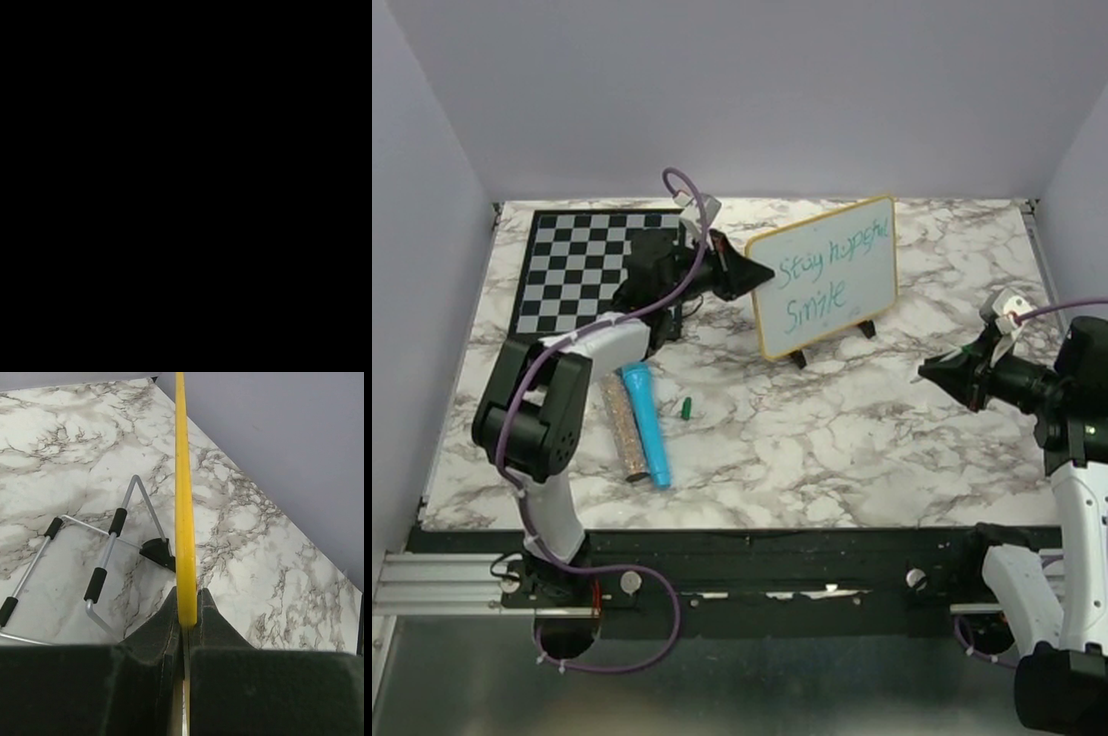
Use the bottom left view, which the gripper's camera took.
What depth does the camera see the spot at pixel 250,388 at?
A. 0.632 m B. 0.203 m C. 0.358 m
A

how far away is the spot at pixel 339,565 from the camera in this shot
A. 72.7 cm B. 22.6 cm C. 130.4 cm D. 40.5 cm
A

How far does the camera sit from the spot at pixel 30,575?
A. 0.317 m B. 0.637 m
A

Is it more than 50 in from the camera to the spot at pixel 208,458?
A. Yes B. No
B

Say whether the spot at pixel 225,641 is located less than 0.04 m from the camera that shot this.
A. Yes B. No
B

